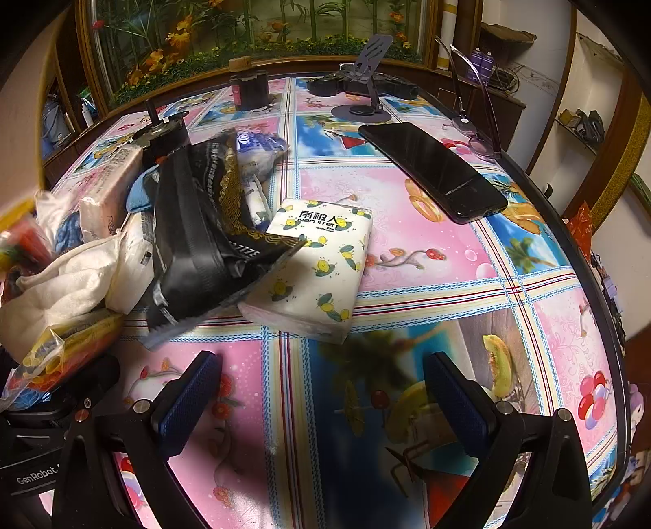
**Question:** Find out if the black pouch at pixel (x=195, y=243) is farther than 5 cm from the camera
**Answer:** yep

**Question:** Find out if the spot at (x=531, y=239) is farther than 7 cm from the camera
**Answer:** yep

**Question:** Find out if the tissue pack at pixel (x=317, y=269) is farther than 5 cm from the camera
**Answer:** yep

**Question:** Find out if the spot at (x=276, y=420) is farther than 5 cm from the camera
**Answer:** yep

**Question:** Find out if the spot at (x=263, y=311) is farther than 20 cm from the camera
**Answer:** nope

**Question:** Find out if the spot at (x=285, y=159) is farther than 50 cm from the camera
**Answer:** nope

